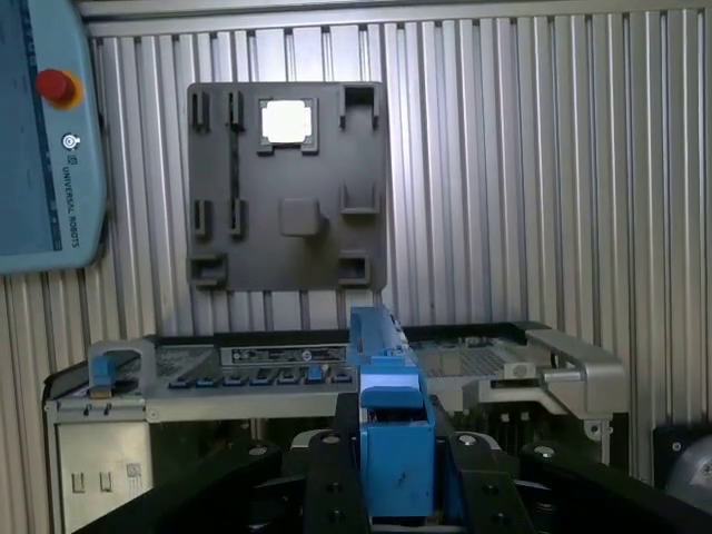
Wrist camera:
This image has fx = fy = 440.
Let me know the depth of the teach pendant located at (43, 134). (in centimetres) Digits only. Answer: 42.4
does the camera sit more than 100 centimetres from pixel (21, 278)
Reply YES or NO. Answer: NO
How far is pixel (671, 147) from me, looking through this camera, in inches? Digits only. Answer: 18.3
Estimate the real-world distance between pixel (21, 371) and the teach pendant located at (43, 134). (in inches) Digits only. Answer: 10.2
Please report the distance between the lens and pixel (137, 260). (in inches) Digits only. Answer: 18.2
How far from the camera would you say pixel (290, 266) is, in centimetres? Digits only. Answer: 46.5
